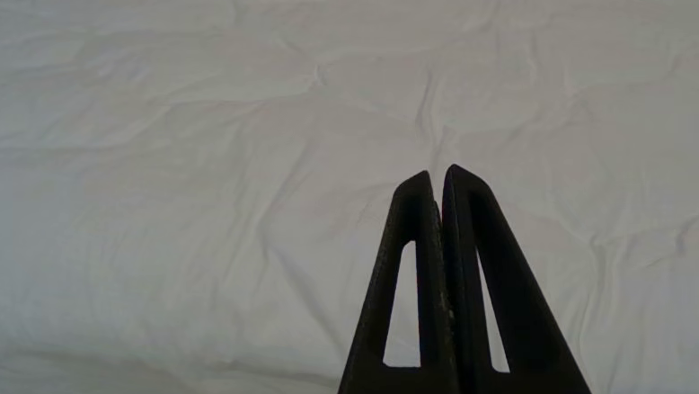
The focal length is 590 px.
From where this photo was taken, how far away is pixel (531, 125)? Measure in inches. Somewhere near 24.1 inches.
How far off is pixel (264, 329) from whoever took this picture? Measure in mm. Estimated at 422 millimeters.
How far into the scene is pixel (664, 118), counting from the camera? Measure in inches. Estimated at 24.9 inches.
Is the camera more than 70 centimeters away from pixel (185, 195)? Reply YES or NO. NO
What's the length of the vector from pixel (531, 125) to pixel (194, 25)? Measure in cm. I get 45.3 centimeters.
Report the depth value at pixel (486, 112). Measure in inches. That's 24.8 inches.
